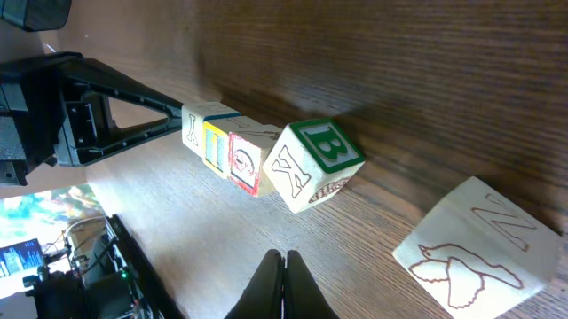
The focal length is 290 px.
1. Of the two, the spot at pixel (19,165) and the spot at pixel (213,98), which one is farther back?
the spot at pixel (213,98)
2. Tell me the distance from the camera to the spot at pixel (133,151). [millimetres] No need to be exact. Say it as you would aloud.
four hundred twenty-nine millimetres
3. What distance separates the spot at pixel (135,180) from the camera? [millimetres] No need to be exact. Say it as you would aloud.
four hundred fifty-three millimetres
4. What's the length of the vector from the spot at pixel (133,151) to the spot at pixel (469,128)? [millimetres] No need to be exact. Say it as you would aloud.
four hundred thirty-six millimetres
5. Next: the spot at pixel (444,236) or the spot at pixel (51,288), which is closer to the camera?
the spot at pixel (444,236)
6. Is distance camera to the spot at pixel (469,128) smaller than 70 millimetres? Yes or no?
no
